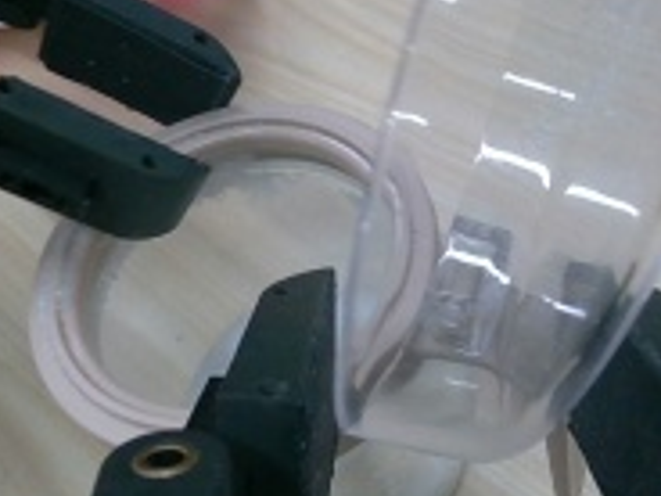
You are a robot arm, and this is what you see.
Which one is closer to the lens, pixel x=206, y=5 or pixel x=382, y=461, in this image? pixel x=382, y=461
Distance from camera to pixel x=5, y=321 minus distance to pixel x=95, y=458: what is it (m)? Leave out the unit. 0.037
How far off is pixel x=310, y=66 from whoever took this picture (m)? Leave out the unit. 0.313
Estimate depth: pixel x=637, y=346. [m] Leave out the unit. 0.081
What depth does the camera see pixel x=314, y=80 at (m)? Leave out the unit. 0.307
